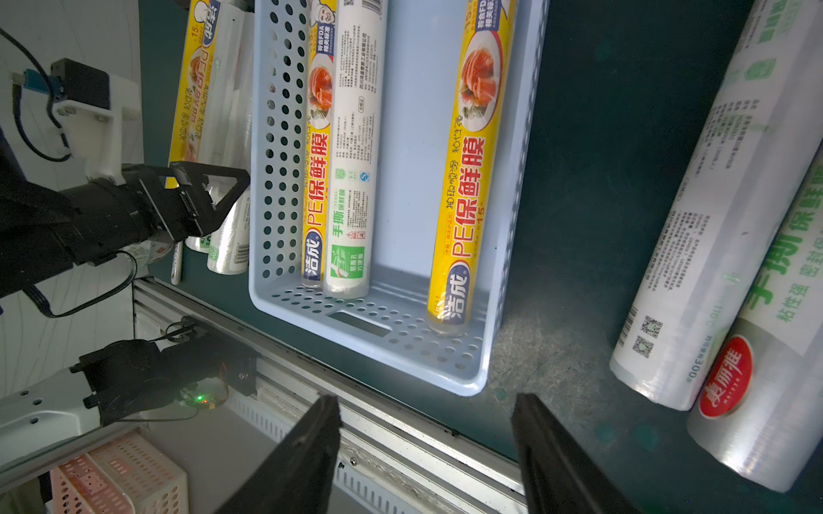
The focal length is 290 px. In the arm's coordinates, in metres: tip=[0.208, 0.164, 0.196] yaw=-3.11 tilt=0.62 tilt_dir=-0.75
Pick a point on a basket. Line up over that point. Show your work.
Basket: at (395, 320)
Spot straight below the gripper: (491, 329)
Offset right in the picture ≈ -0.101 m
Offset up in the picture ≈ -0.018 m (as if seen from straight overhead; perspective puts the point's pixel above the landing spot)
Picture right, in the arm's axes = (cos(yaw), sin(yaw)) = (cos(-3.11), sin(-3.11)) = (-1.000, -0.032)
Picture up, in the arm's axes = (-sin(yaw), cos(yaw)) = (0.032, -1.000)
Move = offset right * picture right + offset up * picture up = -0.101 * (-1.000, -0.032) + (-0.018) * (0.032, -1.000) = (0.100, 0.021) m
New position = tip + move = (0.208, 0.164) + (0.100, 0.021) = (0.308, 0.185) m
Distance to move = sqrt(0.100^2 + 0.021^2) = 0.102 m
Lined up already (within 0.02 m)? 0.102 >= 0.02, so no
